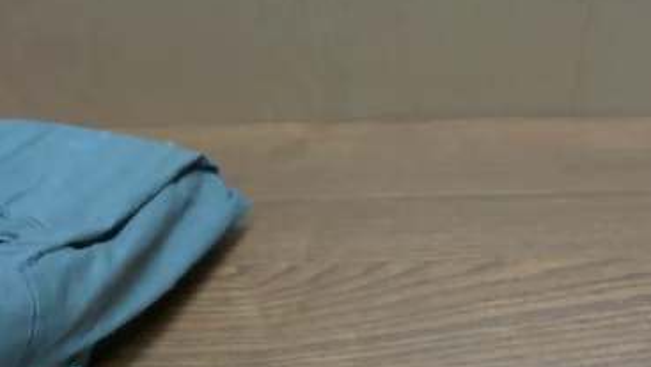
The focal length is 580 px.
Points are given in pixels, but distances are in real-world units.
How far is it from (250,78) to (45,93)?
22.0 centimetres

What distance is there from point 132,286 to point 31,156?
16.0 cm

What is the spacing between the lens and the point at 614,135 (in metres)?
0.558

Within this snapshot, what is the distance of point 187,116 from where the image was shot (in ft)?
2.086

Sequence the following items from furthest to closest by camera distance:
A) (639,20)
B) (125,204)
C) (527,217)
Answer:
(639,20) > (527,217) > (125,204)

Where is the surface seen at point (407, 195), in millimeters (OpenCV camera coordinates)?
(69, 11, 482)

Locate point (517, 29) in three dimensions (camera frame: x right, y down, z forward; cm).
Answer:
(19.3, -15.5, 57.0)

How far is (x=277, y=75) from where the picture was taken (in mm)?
607

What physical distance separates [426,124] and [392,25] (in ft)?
0.354

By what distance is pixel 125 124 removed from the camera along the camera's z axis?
0.645 meters

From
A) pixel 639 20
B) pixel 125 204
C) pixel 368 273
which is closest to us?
pixel 125 204

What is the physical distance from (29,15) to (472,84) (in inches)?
17.76

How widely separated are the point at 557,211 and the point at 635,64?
0.244 meters

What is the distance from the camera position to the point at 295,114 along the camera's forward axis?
627 millimetres

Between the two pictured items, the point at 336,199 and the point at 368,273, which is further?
the point at 336,199

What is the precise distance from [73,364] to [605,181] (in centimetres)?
42.3

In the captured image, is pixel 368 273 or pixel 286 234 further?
pixel 286 234

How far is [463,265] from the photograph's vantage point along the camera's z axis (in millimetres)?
394

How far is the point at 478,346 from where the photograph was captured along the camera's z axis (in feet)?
1.072

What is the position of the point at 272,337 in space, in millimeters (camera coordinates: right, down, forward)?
(-31, 92, 346)

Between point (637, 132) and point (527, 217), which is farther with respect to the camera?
point (637, 132)

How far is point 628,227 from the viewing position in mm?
418

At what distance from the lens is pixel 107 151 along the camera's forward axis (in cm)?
42.3
